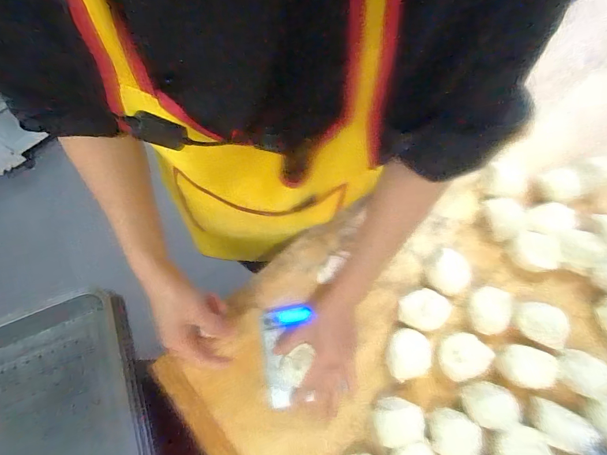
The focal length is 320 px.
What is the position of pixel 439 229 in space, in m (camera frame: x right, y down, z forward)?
(0.215, 0.003, 0.509)

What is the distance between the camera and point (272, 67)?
0.20 meters

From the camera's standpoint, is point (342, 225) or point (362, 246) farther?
point (342, 225)

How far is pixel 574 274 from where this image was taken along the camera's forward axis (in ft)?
1.54

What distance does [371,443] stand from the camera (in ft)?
1.36

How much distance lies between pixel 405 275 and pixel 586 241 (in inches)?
10.77

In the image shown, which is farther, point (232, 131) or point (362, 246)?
point (362, 246)

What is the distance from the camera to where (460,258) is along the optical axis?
19.06 inches

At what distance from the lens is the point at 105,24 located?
175 millimetres

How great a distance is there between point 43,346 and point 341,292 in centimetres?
47.5

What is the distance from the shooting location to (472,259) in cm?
49.6

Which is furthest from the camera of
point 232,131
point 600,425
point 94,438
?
point 94,438

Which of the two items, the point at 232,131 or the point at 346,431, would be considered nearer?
the point at 232,131

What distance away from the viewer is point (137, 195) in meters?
0.36

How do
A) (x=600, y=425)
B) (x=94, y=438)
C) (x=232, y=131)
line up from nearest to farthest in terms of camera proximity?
(x=232, y=131)
(x=600, y=425)
(x=94, y=438)

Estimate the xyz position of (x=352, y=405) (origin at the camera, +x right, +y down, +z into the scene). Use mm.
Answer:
(66, 238, 434)

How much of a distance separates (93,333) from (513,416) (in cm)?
60.2

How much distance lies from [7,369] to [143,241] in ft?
1.20

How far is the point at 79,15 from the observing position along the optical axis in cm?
16.9

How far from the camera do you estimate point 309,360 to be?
40.5 centimetres

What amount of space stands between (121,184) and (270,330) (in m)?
0.27

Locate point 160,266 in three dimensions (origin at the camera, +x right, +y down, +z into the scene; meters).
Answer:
(-0.162, 0.044, 0.370)

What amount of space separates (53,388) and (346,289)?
47.0 centimetres
